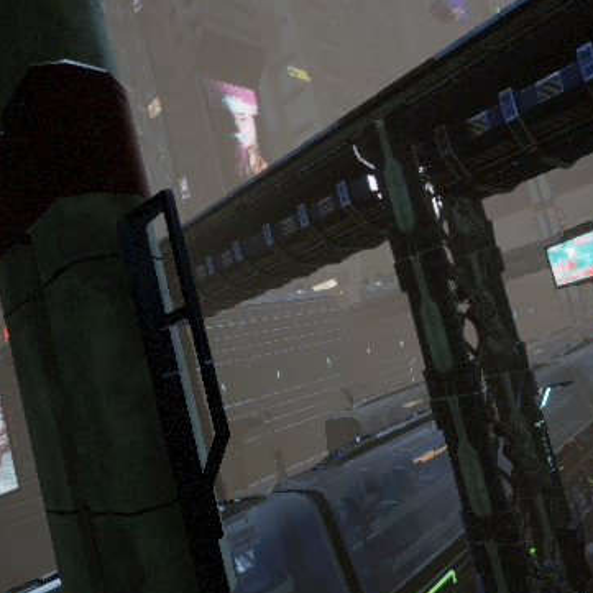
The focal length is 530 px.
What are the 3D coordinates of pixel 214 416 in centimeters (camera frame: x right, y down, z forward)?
(-57, 86, 372)

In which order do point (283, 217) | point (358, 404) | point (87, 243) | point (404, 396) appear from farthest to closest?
point (404, 396)
point (358, 404)
point (283, 217)
point (87, 243)

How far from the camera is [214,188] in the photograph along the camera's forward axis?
5999 cm

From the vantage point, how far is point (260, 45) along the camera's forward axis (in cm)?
6537

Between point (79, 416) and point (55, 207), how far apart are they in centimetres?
173

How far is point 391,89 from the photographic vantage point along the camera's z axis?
1006cm

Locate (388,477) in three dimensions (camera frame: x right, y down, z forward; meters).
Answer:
(2.36, 4.64, 13.02)

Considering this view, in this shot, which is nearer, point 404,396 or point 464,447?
point 464,447

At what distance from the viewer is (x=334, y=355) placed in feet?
157

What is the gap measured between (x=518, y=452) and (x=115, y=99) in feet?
32.7

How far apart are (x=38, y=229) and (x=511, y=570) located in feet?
33.1

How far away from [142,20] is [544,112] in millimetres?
63683

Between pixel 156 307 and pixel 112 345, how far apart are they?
450 millimetres

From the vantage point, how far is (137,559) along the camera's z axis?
4.00 metres

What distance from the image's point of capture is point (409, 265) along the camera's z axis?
429 inches

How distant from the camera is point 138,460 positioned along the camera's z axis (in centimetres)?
406

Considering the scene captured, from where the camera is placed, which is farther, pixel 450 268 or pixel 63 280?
pixel 450 268

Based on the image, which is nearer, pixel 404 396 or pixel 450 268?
pixel 450 268

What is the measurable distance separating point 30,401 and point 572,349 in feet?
84.2

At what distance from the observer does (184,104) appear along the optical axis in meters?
62.6

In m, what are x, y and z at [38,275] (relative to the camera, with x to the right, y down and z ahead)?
(-2.44, -0.18, 5.18)

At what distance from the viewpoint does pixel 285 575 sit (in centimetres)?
1151

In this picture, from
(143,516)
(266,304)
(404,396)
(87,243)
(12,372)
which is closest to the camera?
(143,516)
